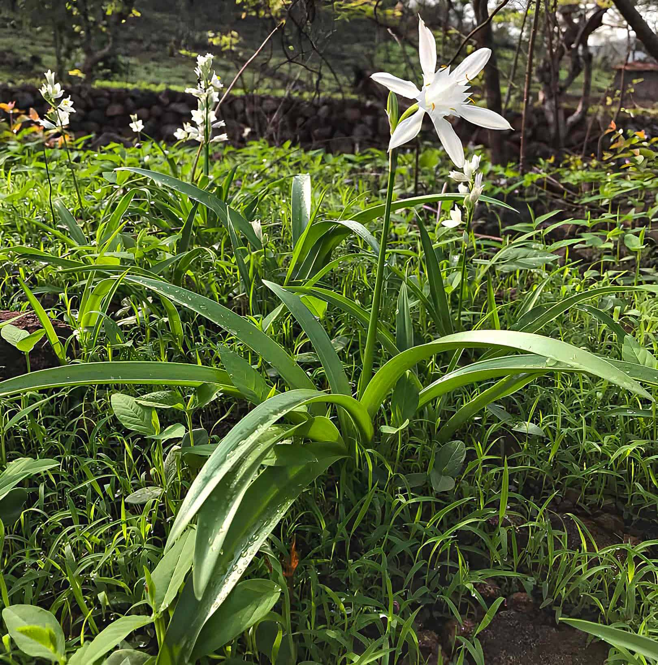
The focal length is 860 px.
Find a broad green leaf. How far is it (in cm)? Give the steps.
Position in the image: (249, 440)
Endpoints: (167, 541), (347, 396)
Size in pixels = sqrt((347 - 167)^2 + (541 - 396)^2) = 231 px
Actual size: about 15.9 cm
Depth = focal length * actual size / size in pixels = 860 * 15.9 / 231 = 59.2 cm
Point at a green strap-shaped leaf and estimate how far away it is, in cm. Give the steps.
Position in the image: (495, 342)
Endpoints: (377, 372), (637, 381)
Size in pixels = sqrt((637 - 377)^2 + (381 - 372)^2) = 260 px
Actual size: about 19.2 cm
Depth = focal length * actual size / size in pixels = 860 * 19.2 / 260 = 63.5 cm
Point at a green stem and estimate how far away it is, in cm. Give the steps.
Position in the image: (379, 280)
Endpoints: (361, 396), (395, 150)
Size in pixels = sqrt((395 - 361)^2 + (396 - 150)^2) = 248 px
Actual size: about 20.4 cm
Depth = focal length * actual size / size in pixels = 860 * 20.4 / 248 = 70.7 cm
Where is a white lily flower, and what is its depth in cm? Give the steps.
Position in the image: (441, 96)
Endpoints: (418, 18), (464, 163)
Size in pixels = sqrt((464 - 418)^2 + (163 - 18)^2) = 152 px
Actual size: about 11.0 cm
Depth = focal length * actual size / size in pixels = 860 * 11.0 / 152 = 62.2 cm
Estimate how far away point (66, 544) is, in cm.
67.6
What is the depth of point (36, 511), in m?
0.731
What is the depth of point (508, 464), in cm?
82.0
